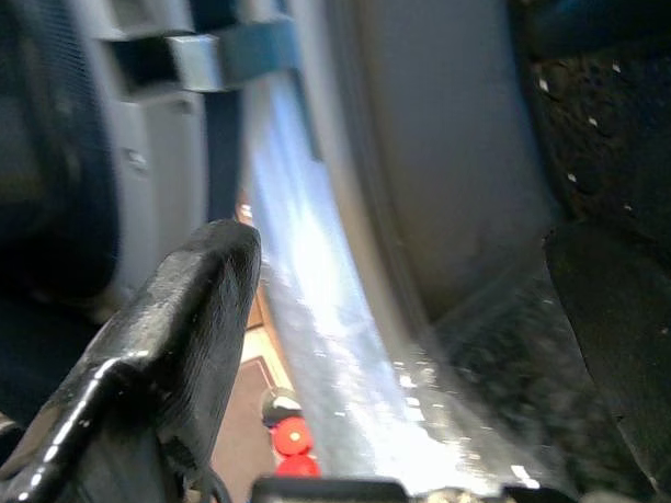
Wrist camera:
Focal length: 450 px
how much behind pixel (141, 333) is pixel (247, 238)
In cm, please. Round it.
Answer:
It's 4 centimetres deeper.
Next: pixel (663, 307) or pixel (391, 466), which is closer to the camera?
Answer:
That would be pixel (663, 307).
nearer the camera? pixel (656, 376) or pixel (580, 283)
Answer:
Pixel (656, 376) is closest.
